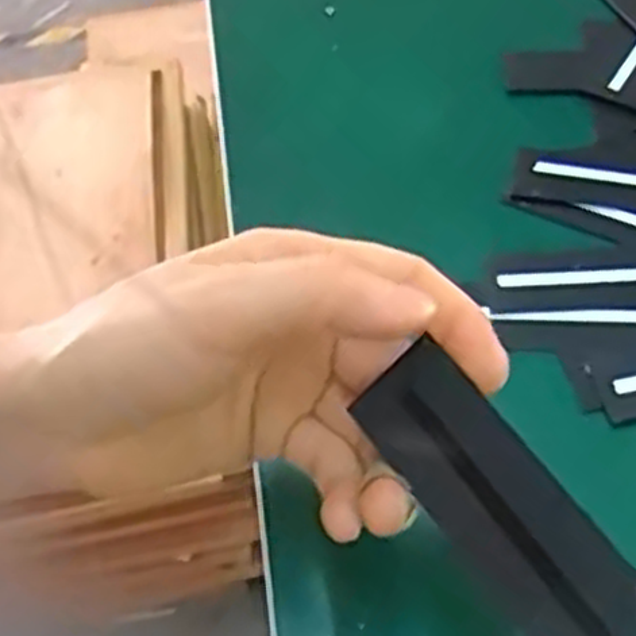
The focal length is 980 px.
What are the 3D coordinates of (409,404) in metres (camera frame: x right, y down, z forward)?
(0.024, 0.022, 0.255)

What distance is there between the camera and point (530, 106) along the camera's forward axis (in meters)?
0.44

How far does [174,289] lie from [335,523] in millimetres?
72

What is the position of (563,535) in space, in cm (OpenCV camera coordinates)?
(5.9, 5.2, 23.3)

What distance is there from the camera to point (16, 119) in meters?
1.11

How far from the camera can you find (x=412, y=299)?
245mm

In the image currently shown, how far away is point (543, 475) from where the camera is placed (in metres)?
0.24

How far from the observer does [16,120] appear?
43.92 inches

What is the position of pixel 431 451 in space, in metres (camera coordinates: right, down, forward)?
(0.029, 0.034, 0.249)

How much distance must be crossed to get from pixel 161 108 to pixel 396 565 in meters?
0.88

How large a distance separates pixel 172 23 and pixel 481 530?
142.4cm

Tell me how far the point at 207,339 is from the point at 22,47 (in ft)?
6.29

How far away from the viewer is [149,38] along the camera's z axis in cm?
154.1

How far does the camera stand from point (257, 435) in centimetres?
29.0

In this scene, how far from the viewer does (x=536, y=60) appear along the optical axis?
0.46 meters

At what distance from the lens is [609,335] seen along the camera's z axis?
347 mm
